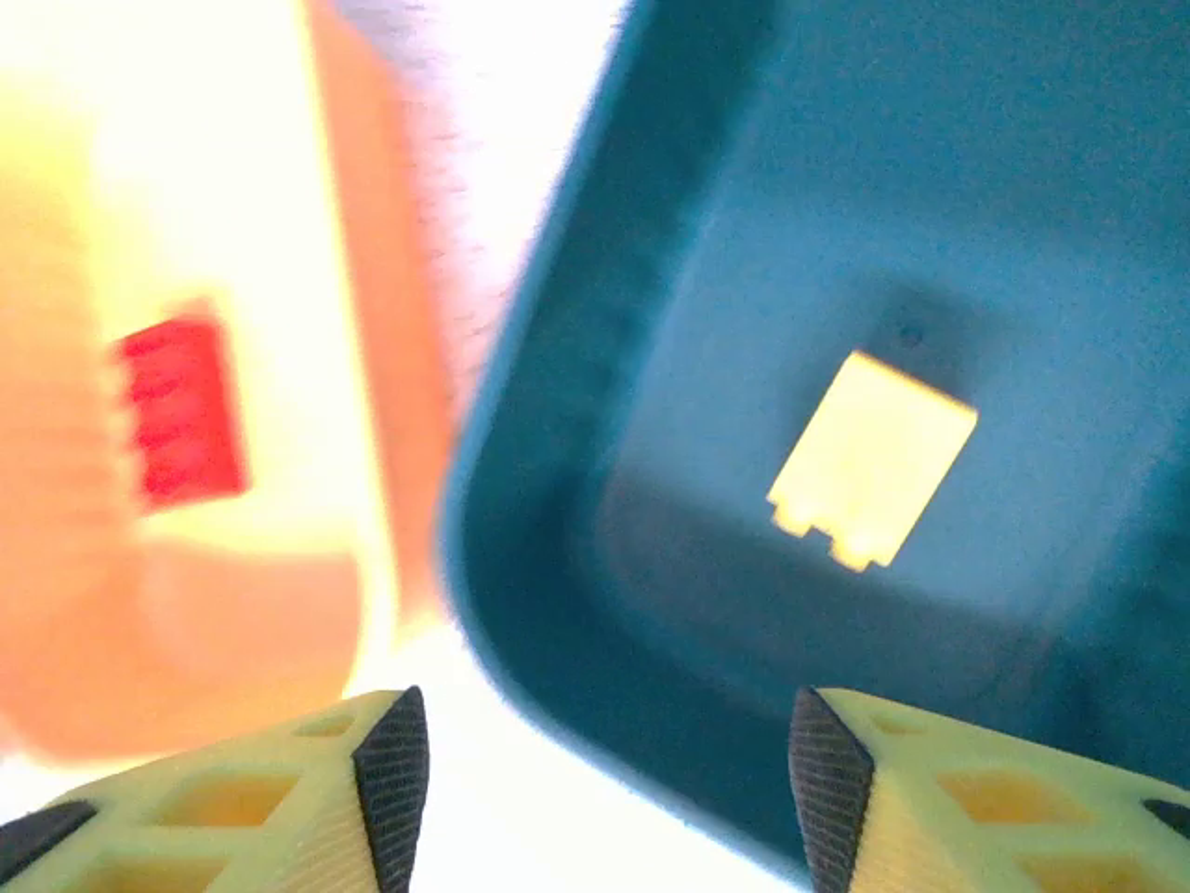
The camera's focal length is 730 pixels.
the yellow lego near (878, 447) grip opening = 3.2 cm.
